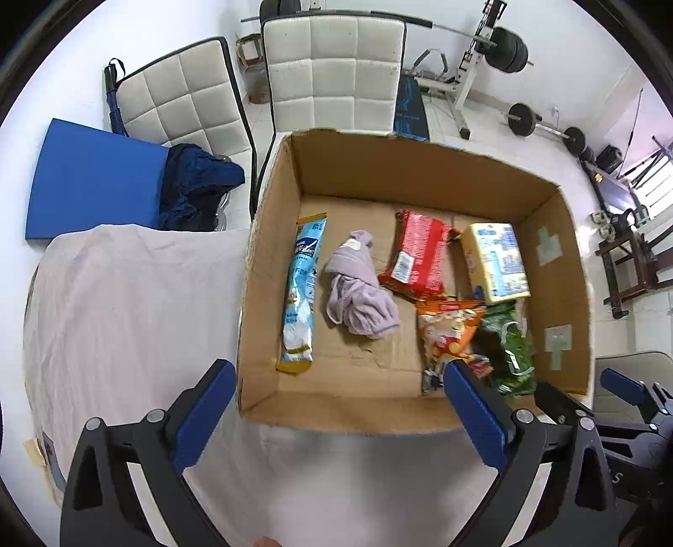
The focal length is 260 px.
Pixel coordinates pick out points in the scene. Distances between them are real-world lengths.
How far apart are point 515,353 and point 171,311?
1.305 feet

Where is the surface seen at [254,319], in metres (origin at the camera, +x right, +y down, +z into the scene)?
(-0.063, 0.023, 0.188)

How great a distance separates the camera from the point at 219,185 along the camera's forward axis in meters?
0.63

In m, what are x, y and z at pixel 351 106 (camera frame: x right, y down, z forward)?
(0.043, -0.567, 0.661)

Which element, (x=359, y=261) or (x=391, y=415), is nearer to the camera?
(x=391, y=415)

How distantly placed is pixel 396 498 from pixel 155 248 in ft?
1.48

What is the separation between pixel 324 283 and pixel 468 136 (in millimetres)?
1665

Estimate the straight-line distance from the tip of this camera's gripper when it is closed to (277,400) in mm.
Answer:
110

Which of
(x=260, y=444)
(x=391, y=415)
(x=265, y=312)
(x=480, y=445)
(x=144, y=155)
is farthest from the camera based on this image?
(x=144, y=155)

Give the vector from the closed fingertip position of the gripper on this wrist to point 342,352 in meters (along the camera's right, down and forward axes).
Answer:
(0.005, 0.032, 0.132)

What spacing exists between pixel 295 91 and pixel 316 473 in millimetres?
881

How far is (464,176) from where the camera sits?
0.25 metres

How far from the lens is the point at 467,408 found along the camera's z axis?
0.09 metres

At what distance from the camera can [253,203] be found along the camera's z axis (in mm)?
672

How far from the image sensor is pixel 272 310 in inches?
9.02

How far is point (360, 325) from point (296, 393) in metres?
0.09

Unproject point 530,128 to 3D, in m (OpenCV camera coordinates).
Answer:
(1.429, -1.183, 1.230)

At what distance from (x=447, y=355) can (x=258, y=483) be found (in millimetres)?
256

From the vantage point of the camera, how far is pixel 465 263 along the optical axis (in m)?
0.29

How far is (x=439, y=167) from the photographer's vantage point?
0.790 ft

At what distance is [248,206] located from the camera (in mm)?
664

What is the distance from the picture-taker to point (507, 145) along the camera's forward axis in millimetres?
1353

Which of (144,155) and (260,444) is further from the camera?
(144,155)

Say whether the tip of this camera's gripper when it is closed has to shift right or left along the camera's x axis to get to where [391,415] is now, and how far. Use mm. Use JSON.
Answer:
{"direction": "right", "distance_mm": 44}

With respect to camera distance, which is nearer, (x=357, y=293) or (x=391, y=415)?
(x=391, y=415)

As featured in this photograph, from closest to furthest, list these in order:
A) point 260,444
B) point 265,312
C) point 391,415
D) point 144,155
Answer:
point 391,415
point 265,312
point 260,444
point 144,155

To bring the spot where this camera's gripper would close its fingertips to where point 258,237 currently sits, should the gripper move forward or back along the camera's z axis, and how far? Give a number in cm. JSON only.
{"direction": "forward", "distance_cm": 5.9}
